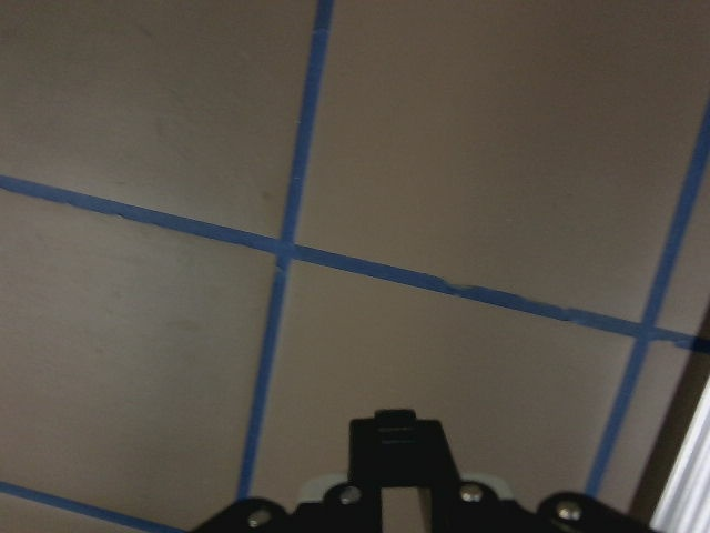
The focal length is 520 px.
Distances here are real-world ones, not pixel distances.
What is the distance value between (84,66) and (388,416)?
0.31 meters

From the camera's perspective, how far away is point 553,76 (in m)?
0.31

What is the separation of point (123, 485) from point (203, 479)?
0.215ft

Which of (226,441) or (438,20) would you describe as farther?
(226,441)

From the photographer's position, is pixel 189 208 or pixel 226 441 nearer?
pixel 189 208

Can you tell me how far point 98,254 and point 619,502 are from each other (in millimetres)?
404

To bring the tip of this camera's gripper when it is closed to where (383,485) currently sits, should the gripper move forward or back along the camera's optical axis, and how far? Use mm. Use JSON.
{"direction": "back", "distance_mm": 35}

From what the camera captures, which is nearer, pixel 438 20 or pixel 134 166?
pixel 438 20

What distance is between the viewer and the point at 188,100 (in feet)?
1.08

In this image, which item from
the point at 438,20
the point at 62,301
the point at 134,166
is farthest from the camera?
the point at 62,301

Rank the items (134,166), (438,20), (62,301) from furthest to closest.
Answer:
(62,301) > (134,166) > (438,20)

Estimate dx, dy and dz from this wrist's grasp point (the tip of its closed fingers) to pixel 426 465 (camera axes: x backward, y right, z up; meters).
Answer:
(0.030, 0.006, 0.007)

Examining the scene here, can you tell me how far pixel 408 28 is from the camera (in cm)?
30.8

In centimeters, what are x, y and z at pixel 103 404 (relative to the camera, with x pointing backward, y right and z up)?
(-38.3, -18.9, -10.3)

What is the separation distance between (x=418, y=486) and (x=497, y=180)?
23.4 centimetres

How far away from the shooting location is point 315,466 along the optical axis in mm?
378

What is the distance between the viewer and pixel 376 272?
34.2 cm

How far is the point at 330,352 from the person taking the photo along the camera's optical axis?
14.08 inches

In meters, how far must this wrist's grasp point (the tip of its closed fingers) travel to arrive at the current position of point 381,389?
0.20

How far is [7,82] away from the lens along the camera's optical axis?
0.34 meters

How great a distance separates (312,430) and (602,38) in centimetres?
31.5

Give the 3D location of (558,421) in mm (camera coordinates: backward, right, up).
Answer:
(-353, 138, -106)

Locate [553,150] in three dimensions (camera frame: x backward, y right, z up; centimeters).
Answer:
(-31.6, 12.0, 7.1)

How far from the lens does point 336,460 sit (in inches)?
14.78

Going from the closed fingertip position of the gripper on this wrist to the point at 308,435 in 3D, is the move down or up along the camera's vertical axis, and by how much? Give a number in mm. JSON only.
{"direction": "down", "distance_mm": 65}

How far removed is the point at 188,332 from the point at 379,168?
0.579ft

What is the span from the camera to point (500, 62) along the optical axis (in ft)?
1.01
